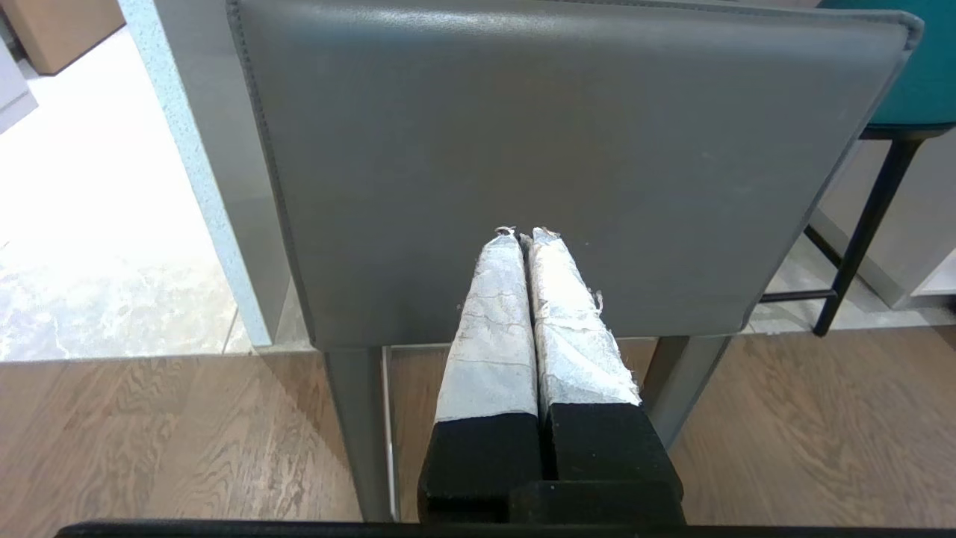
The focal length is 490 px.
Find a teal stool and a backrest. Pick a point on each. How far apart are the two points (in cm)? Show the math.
Teal stool: at (914, 116), depth ≈ 76.0 cm
Backrest: at (638, 124), depth ≈ 28.4 cm
Difference across the image ≈ 61.5 cm
Depth difference = 76.0 − 28.4 = 47.6 cm
Total distance = √(difference across the image² + depth difference²) = √(61.5² + 47.6²) = 77.8 cm
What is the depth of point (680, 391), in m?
0.505
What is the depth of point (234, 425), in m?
0.916
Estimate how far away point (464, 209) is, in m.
0.313
